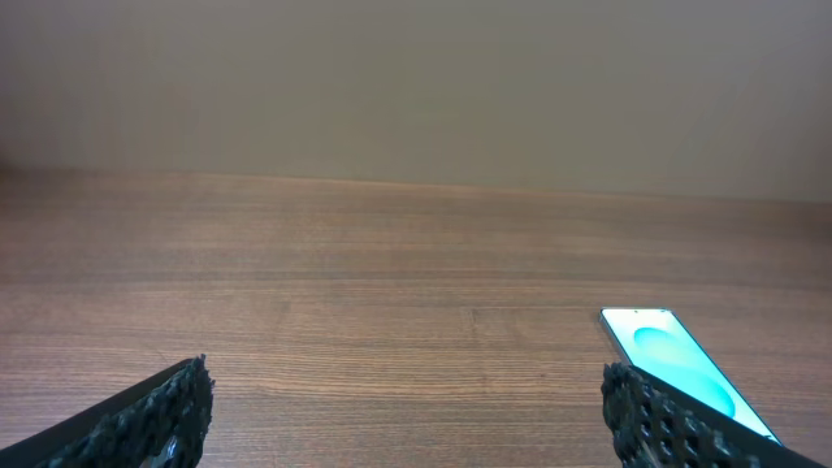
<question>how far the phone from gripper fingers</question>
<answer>13.0 in.</answer>
